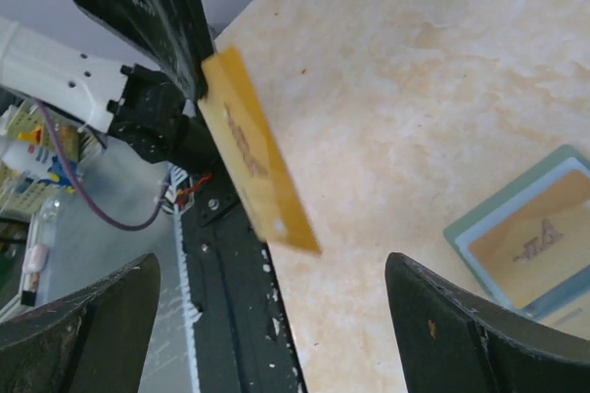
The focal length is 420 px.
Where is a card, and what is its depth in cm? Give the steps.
Location: (572, 223)
Opposite edges: (529, 200), (581, 270)
Span in pixels = sqrt((581 - 529)^2 + (270 - 200)^2) = 87 px
Actual span ≈ 5.4 cm
Depth = focal length * actual span / span in pixels = 420 * 5.4 / 87 = 26.1 cm
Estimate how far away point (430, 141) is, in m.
0.366
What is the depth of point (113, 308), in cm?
10.6
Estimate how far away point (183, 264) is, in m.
0.517
